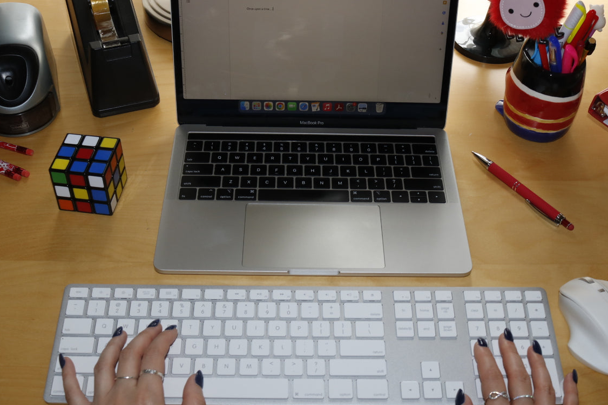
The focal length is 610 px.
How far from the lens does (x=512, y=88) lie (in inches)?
37.2

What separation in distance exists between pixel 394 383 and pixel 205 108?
0.50m

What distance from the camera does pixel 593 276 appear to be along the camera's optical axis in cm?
81

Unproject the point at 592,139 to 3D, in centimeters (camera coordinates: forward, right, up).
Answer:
(99, 47, 10)

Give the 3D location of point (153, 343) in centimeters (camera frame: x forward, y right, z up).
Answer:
(71, -18, -17)

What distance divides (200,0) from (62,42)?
15.7 inches

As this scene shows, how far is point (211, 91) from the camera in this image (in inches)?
36.2

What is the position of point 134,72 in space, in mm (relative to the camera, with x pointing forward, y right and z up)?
(974, -269, 206)

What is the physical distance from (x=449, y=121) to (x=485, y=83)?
126 millimetres

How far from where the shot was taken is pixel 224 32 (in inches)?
34.6

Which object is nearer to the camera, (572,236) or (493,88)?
(572,236)

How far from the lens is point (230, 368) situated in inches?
27.5

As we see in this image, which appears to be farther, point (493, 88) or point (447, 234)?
point (493, 88)

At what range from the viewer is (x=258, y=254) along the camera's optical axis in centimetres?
81

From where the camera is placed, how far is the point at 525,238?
85 centimetres

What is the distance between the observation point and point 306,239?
2.72 ft

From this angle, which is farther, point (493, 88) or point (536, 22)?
point (493, 88)

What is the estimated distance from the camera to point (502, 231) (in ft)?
2.82

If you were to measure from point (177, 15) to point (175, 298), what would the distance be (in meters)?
0.40

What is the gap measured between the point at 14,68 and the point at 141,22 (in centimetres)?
31

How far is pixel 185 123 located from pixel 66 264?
0.28m
